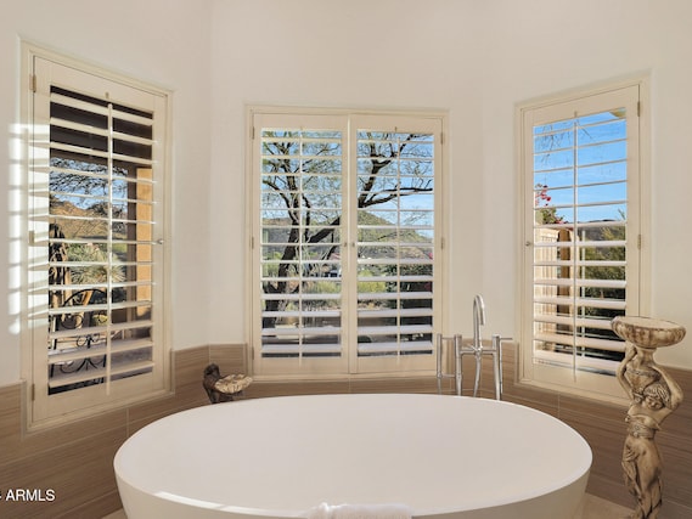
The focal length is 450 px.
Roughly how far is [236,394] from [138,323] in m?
0.67

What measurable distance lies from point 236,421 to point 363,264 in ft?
3.74

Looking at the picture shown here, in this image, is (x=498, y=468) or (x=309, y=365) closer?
(x=498, y=468)

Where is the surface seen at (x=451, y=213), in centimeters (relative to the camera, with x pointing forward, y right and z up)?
(279, 66, 29)

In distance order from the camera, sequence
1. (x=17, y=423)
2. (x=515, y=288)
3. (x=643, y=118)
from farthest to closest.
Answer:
1. (x=515, y=288)
2. (x=643, y=118)
3. (x=17, y=423)

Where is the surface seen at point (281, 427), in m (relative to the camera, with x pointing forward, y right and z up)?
(2.11, -0.30, -0.78)

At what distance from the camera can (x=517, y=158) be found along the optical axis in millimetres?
2674

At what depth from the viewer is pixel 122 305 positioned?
7.43 ft

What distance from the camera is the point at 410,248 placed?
276 centimetres

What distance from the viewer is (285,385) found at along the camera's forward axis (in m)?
2.68

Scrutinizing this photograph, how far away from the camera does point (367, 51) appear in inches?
109

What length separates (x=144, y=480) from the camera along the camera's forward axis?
5.13 ft

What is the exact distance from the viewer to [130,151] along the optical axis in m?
2.37

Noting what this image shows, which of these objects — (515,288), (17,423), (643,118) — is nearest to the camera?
(17,423)

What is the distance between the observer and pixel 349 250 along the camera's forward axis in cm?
273

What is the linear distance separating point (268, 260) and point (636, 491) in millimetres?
2158

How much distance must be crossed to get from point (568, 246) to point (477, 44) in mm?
1391

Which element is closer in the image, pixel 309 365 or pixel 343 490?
pixel 343 490

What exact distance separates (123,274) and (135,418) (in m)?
0.74

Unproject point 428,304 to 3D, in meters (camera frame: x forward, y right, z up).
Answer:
(2.78, 0.51, -0.28)

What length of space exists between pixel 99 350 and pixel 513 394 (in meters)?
2.25

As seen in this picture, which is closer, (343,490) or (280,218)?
(343,490)

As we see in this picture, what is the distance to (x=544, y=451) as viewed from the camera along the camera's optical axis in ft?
6.03
